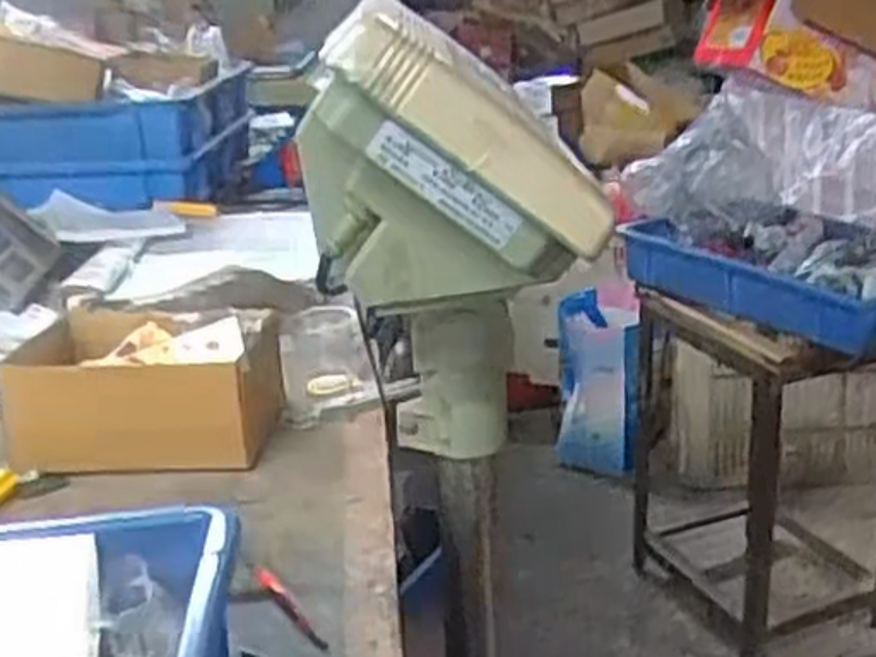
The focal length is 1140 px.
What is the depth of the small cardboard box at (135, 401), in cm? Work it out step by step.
Opposite edges: (0, 394), (284, 387)
Real span ≈ 18.4 cm
Apparent span = √((284 - 0)² + (394 - 387)²) = 284 px
Distance from the camera = focal length × real span / apparent span = 1140 × 18.4 / 284 = 73.9 cm
